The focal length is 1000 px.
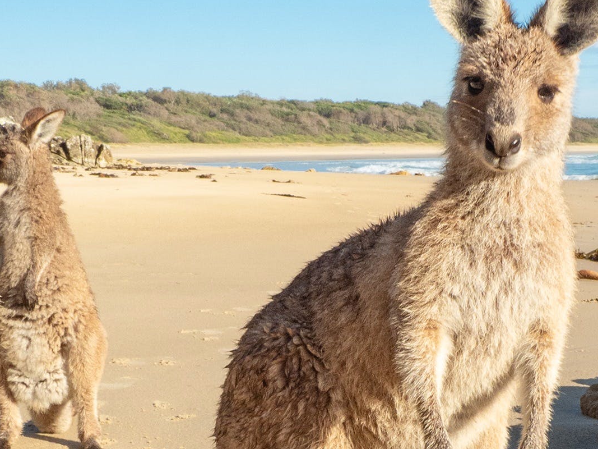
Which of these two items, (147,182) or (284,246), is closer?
(284,246)

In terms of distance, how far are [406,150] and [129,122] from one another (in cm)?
1368

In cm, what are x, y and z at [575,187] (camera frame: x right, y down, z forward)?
(674, -91, 2408)

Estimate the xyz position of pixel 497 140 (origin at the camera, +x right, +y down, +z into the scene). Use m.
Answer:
(0.51, -0.21, 2.53)

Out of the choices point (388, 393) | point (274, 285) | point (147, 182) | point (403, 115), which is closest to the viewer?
point (388, 393)

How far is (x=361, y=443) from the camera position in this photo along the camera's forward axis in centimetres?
260

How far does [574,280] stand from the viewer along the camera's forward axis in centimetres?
277

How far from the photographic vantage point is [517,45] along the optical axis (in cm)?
272

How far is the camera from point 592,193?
21.9 meters

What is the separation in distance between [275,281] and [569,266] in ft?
22.0

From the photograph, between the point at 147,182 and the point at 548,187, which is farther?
the point at 147,182

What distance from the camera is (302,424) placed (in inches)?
99.8

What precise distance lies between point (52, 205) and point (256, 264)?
4.94m

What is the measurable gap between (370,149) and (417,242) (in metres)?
47.7

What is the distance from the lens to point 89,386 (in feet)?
16.3

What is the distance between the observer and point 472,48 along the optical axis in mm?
2764

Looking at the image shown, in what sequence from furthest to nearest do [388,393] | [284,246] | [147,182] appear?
[147,182], [284,246], [388,393]

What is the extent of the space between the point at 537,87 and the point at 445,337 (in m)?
0.72

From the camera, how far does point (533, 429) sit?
2695mm

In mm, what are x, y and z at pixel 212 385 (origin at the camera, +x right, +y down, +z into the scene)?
(-493, 923, 5700)

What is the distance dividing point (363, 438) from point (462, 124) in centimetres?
88

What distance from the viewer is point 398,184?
21.1m

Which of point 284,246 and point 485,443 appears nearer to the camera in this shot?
point 485,443
